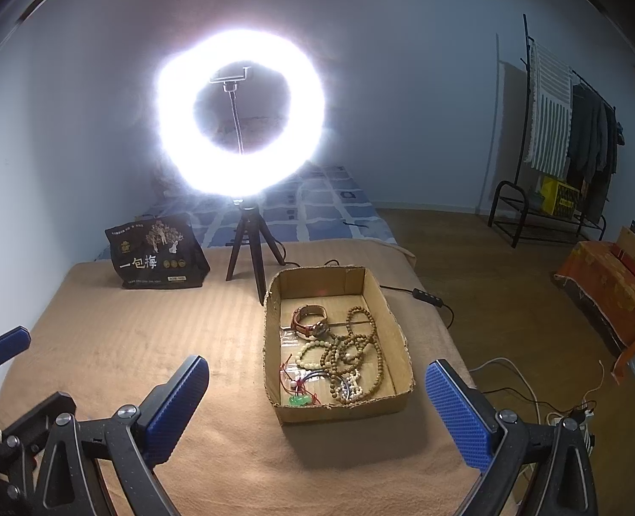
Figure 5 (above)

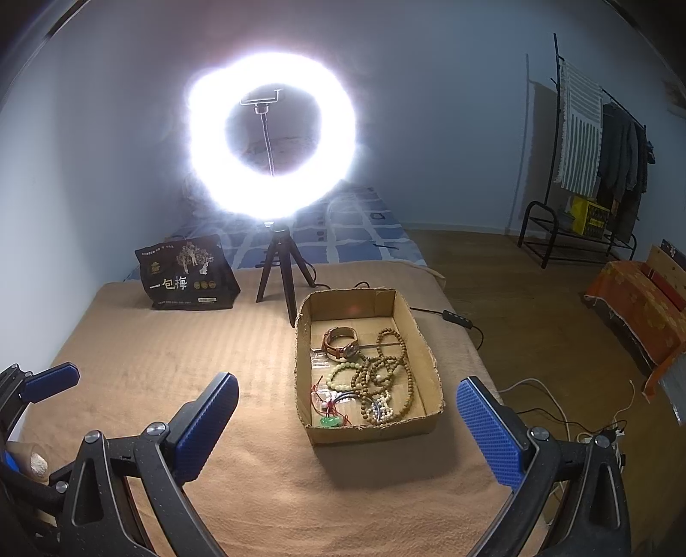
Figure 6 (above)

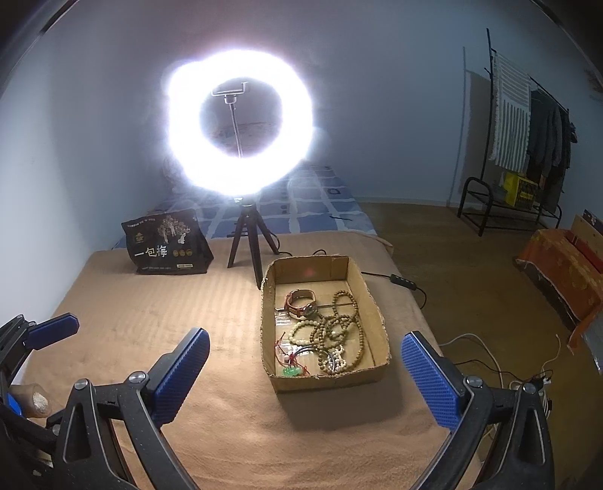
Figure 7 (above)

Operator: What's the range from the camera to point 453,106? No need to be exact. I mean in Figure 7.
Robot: roughly 1.29m
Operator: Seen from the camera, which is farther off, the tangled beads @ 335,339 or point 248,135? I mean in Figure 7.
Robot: point 248,135
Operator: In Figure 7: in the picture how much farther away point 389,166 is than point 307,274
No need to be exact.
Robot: roughly 1.15m
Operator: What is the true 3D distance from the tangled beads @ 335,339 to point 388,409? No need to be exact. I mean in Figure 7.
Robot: roughly 0.15m
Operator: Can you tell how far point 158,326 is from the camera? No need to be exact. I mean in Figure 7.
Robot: roughly 0.39m
